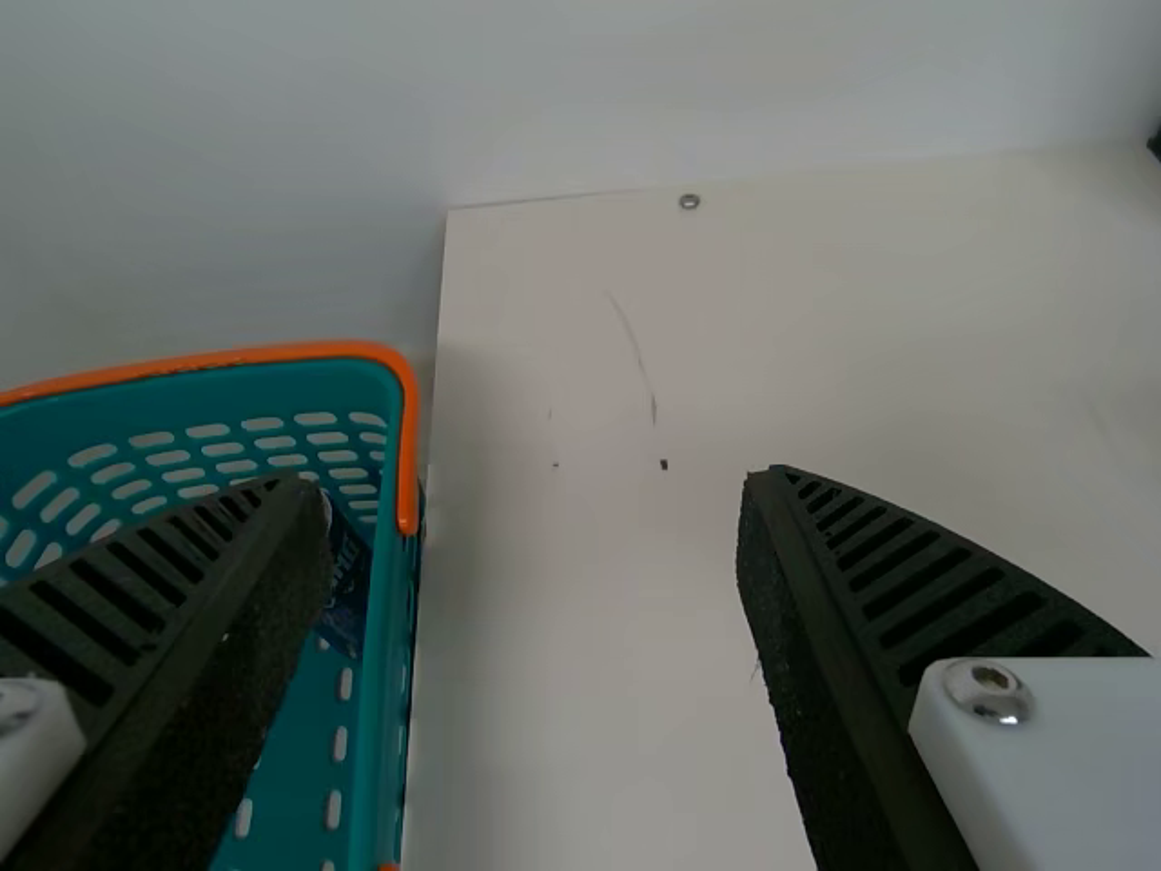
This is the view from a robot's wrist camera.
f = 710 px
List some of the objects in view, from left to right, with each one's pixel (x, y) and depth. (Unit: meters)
- teal plastic basket: [84, 458]; 0.421 m
- dark blue packet: [341, 623]; 0.411 m

